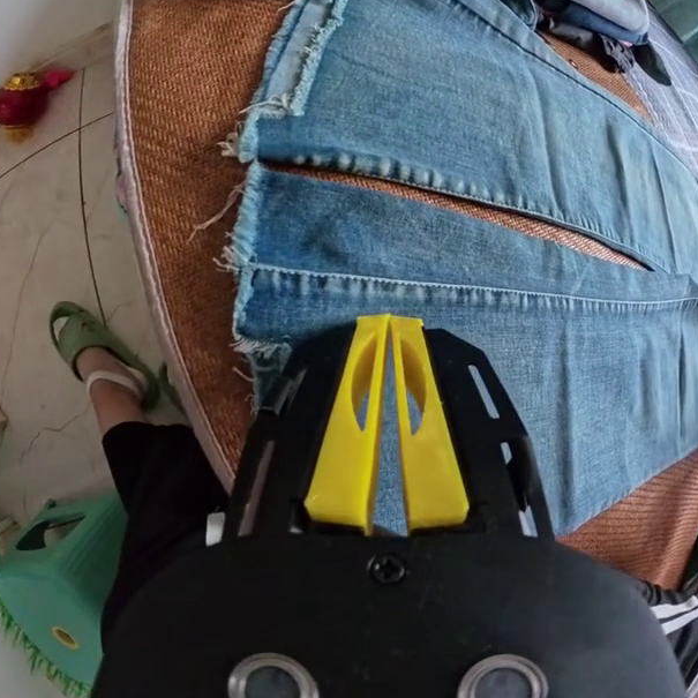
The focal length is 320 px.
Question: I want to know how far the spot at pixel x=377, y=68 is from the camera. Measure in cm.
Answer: The spot at pixel x=377, y=68 sits about 22.7cm away.

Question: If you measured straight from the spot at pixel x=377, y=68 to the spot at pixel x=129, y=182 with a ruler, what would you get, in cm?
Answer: Somewhere around 23.7cm.

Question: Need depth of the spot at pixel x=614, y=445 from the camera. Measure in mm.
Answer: 307mm, roughly.

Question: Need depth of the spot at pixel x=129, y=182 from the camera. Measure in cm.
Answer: Roughly 21.0cm from the viewpoint.

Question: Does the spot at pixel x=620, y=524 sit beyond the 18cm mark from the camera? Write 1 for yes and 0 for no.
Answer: 1

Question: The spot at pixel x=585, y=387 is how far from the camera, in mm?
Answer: Roughly 288mm.

